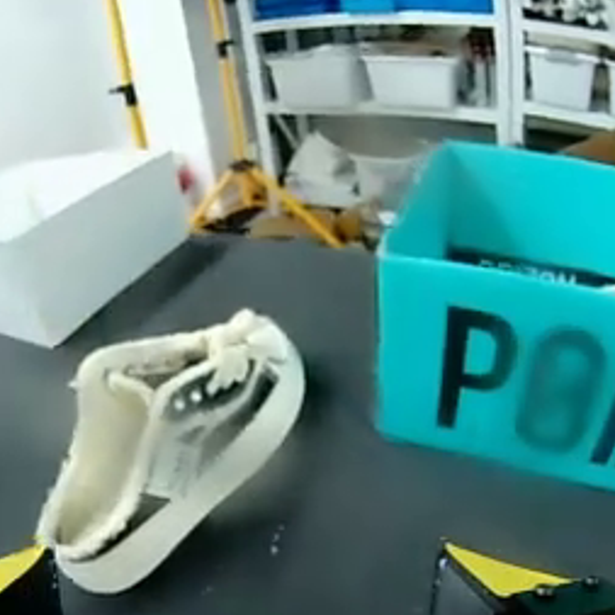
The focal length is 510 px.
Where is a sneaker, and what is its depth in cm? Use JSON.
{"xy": [161, 443], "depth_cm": 31.6}
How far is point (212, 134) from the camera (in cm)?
232.5
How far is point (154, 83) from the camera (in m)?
2.216
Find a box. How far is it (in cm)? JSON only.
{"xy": [611, 399], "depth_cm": 26.5}
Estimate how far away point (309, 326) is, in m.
0.519
